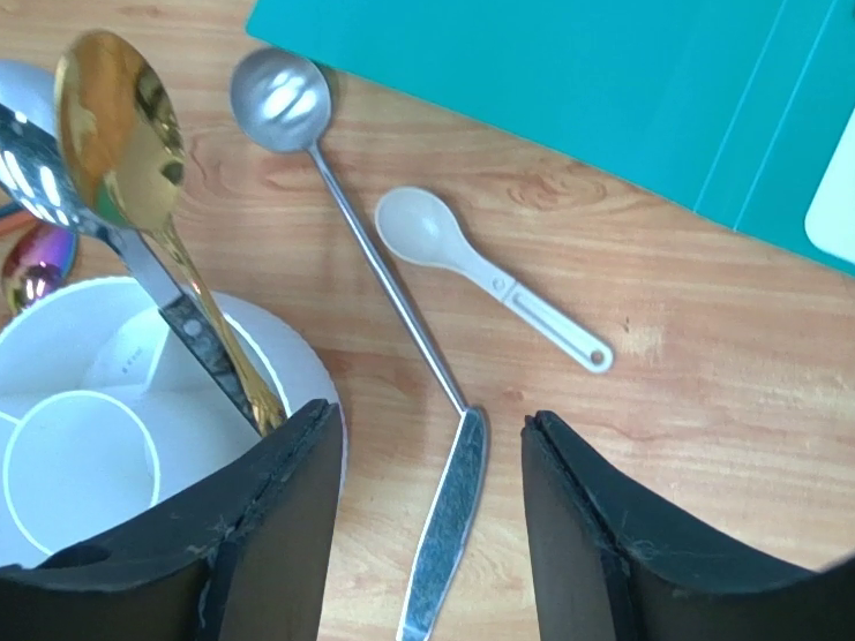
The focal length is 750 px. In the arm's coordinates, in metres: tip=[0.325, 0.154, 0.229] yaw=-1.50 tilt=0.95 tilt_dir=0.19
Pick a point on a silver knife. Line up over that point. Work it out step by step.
Silver knife: pixel (459, 489)
Going straight down, the gripper lands at: (509, 395)
Gap right in the image ≈ -0.024 m
Gap up in the image ≈ -0.045 m
Image right, in the arm's axes = (cos(yaw), sin(yaw)) = (cos(-1.50), sin(-1.50)) = (0.071, -0.997)
Image up, in the arm's axes = (-sin(yaw), cos(yaw)) = (0.997, 0.071)
Move = gap right * image right + gap up * image up = -0.024 * (0.071, -0.997) + (-0.045) * (0.997, 0.071) = (-0.047, 0.021) m
Target = tip + move = (0.325, 0.154) + (-0.047, 0.021) = (0.278, 0.175) m
Distance to move = sqrt((-0.047)^2 + 0.021^2) = 0.051 m
Lined up to begin with (within 0.02 m)? 0.051 >= 0.02, so no
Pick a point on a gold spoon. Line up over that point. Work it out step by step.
Gold spoon: pixel (121, 146)
Going straight down, the gripper lands at: (509, 395)
Gap right in the image ≈ -0.107 m
Gap up in the image ≈ 0.080 m
Image right, in the arm's axes = (cos(yaw), sin(yaw)) = (cos(-1.50), sin(-1.50)) = (0.071, -0.997)
Image up, in the arm's axes = (-sin(yaw), cos(yaw)) = (0.997, 0.071)
Move = gap right * image right + gap up * image up = -0.107 * (0.071, -0.997) + 0.080 * (0.997, 0.071) = (0.072, 0.112) m
Target = tip + move = (0.325, 0.154) + (0.072, 0.112) = (0.397, 0.266) m
Distance to move = sqrt(0.072^2 + 0.112^2) = 0.133 m
Lined up to begin with (within 0.02 m)? 0.133 >= 0.02, so no
